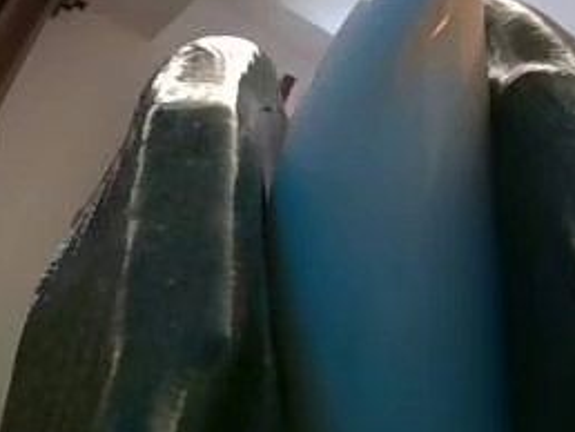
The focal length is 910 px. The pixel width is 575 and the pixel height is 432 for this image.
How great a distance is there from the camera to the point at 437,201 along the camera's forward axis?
2.78 inches

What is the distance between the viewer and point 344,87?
71 mm

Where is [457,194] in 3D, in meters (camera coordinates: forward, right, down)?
(0.071, 0.013, -0.002)

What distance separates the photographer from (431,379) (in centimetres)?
7.2

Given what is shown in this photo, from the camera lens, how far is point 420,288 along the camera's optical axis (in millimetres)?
71

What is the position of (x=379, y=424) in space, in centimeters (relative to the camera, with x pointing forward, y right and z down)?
(7.3, 0.7, 1.6)

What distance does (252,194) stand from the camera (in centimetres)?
6.8

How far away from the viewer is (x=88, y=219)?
0.228 ft

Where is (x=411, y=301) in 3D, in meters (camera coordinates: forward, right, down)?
(0.071, 0.009, 0.006)

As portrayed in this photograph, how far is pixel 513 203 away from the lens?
6.9 cm

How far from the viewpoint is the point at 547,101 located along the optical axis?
6.8cm

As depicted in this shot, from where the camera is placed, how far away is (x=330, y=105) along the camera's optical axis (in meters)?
0.071
